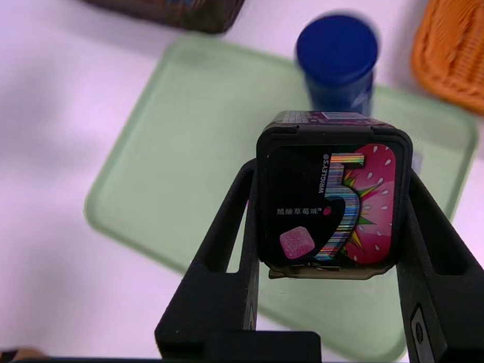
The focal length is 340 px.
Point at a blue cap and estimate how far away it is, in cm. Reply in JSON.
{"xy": [337, 60], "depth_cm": 19.3}
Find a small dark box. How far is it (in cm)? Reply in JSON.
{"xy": [333, 199], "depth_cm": 10.0}
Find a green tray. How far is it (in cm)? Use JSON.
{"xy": [186, 149], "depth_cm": 39.8}
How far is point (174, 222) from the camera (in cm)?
37.7
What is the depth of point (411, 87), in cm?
36.8
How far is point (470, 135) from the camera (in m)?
0.340
